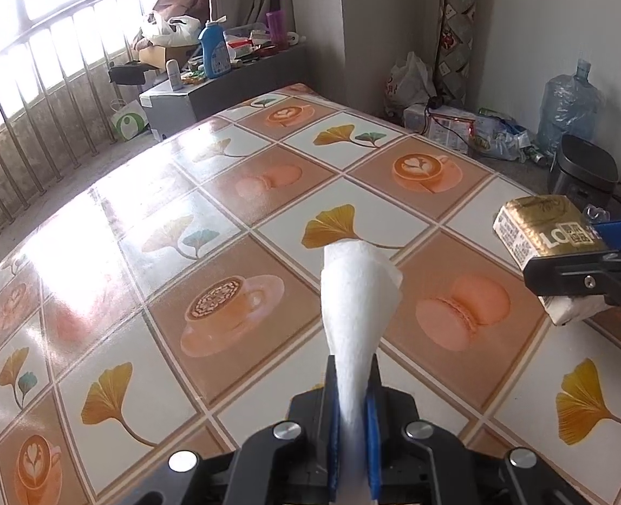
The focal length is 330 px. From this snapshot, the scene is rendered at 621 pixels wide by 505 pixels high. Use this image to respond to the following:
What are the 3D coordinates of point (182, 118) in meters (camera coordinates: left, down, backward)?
(0.405, -0.422, -0.929)

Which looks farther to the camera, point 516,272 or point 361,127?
point 361,127

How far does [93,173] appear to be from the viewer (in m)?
1.556

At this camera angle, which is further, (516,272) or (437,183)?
(437,183)

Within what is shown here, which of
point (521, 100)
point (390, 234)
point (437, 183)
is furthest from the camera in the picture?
point (521, 100)

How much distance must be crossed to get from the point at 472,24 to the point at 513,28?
183 millimetres

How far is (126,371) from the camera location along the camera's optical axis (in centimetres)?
17.7

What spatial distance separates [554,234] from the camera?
13.5cm

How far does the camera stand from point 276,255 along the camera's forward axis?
22.6cm

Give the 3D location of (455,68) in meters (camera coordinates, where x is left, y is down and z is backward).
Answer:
(-0.615, -0.847, -1.225)

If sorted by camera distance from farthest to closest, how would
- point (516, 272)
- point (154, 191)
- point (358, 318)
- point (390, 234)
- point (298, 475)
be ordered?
point (154, 191), point (390, 234), point (516, 272), point (358, 318), point (298, 475)

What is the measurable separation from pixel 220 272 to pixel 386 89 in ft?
4.519

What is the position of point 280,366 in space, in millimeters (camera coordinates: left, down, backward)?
(17, 60, -168)

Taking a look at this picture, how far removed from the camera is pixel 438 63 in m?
1.258

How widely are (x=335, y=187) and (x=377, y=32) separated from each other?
4.074 feet

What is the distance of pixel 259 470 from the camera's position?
58mm

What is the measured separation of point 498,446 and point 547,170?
51.08 inches

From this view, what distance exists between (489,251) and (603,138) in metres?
1.447

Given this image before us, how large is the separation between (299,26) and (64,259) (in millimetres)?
1327

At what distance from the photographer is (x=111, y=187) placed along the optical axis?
0.350m

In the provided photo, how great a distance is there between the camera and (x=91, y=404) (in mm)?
163

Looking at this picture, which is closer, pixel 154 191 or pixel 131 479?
pixel 131 479

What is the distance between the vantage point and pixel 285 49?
1051 mm
